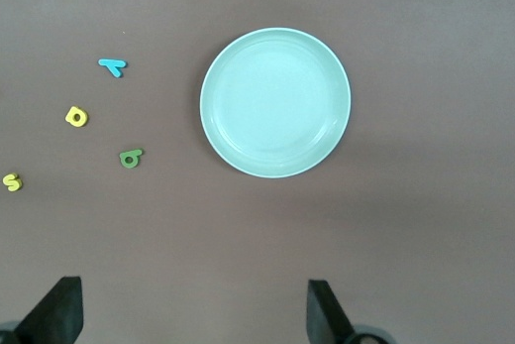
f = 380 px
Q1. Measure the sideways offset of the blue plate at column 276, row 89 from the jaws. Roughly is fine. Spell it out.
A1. Eighty-seven millimetres to the right

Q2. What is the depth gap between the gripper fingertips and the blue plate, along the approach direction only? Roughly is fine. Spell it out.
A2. Three hundred seventy millimetres

